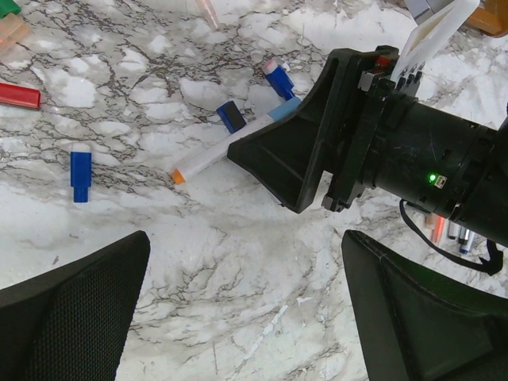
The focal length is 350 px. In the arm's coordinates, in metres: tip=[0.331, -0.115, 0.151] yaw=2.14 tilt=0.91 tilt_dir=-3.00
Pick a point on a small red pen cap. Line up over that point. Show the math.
Small red pen cap: at (7, 94)
Spot straight below the gripper: (166, 206)
Offset right in the image ≈ -0.097 m
Offset up in the image ≈ 0.074 m
Image right, in the arm's axes = (cos(yaw), sin(yaw)) = (cos(2.14), sin(2.14)) = (-0.539, 0.842)
Image up, in the arm's axes = (-sin(yaw), cos(yaw)) = (-0.842, -0.539)
Move = offset right × image right + offset up × image up = -0.097 × (-0.539, 0.842) + 0.074 × (-0.842, -0.539) = (-0.010, -0.122) m
New position = tip + move = (0.331, -0.115) + (-0.010, -0.122) = (0.321, -0.237) m
Length of the move = √((-0.010)² + (-0.122)²) = 0.122 m
Lined up before the move (within 0.02 m)? 0.122 ≥ 0.02, so no
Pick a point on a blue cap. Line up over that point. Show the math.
Blue cap: at (79, 158)
Spot straight below the gripper: (166, 206)
Offset right in the image ≈ -0.060 m
Offset up in the image ≈ 0.037 m
Image right, in the arm's axes = (cos(yaw), sin(yaw)) = (cos(2.14), sin(2.14)) = (-0.539, 0.842)
Image up, in the arm's axes = (-sin(yaw), cos(yaw)) = (-0.842, -0.539)
Move = offset right × image right + offset up × image up = -0.060 × (-0.539, 0.842) + 0.037 × (-0.842, -0.539) = (0.001, -0.070) m
New position = tip + move = (0.331, -0.115) + (0.001, -0.070) = (0.332, -0.185) m
Length of the move = √(0.001² + (-0.070)²) = 0.070 m
Lined up before the move (within 0.02 m)? 0.070 ≥ 0.02, so no
